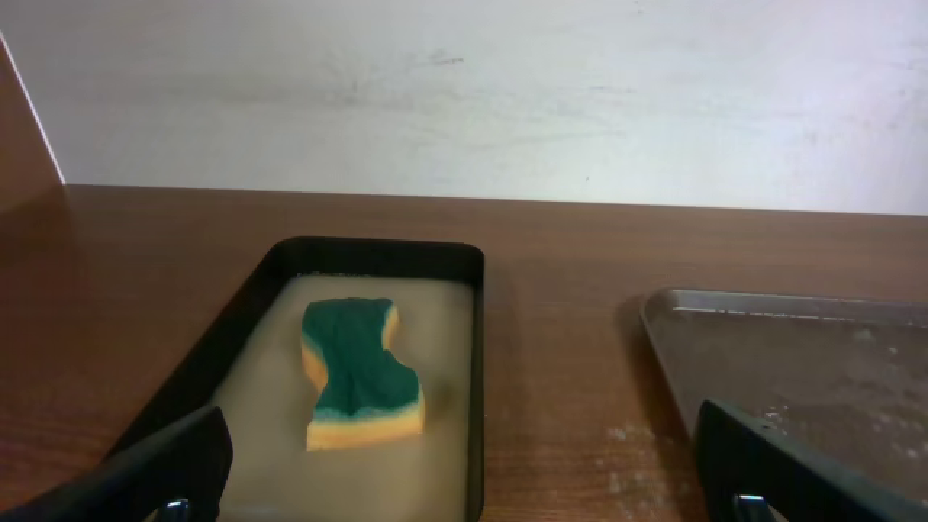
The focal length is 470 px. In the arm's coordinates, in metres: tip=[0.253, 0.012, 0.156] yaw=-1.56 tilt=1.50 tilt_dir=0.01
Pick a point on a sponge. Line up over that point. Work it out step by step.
Sponge: pixel (369, 412)
Going straight down, the gripper lands: below the picture
Error right in the picture ≈ -0.051 m
Error up in the picture ≈ 0.126 m
Picture right, in the arm's axes = (cos(yaw), sin(yaw)) = (cos(-1.56), sin(-1.56)) = (0.011, -1.000)
Picture up, in the arm's axes = (-sin(yaw), cos(yaw)) = (1.000, 0.011)
Move = error right · picture right + error up · picture up = -0.051 · (0.011, -1.000) + 0.126 · (1.000, 0.011) = (0.125, 0.052) m
Target = tip + move = (0.253, 0.012) + (0.125, 0.052) = (0.378, 0.064) m
Length of the move = √(0.125² + 0.052²) = 0.135 m
Lined up to begin with (within 0.02 m)? 0.135 ≥ 0.02, so no
